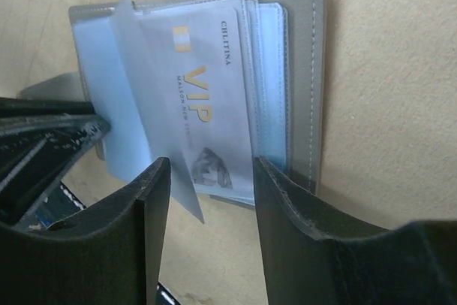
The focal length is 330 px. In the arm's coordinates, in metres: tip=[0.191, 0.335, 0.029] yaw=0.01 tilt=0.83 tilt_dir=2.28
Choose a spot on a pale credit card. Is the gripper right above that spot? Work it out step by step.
Pale credit card: at (191, 38)
Spot straight below the gripper: (221, 157)
Error right in the image ~ -0.012 m
Error up in the image ~ 0.055 m
Image right, in the arm's axes = (cos(yaw), sin(yaw)) = (cos(0.01), sin(0.01)) = (1.000, 0.010)
Image up, in the arm's axes = (-sin(yaw), cos(yaw)) = (-0.010, 1.000)
Move = error right * image right + error up * image up = -0.012 * (1.000, 0.010) + 0.055 * (-0.010, 1.000) = (-0.013, 0.055) m
New position = tip + move = (0.191, 0.335) + (-0.013, 0.055) = (0.178, 0.390) m
Length of the move = sqrt((-0.013)**2 + 0.055**2) = 0.057 m
Lined up (within 0.02 m)? 0.057 >= 0.02, so no
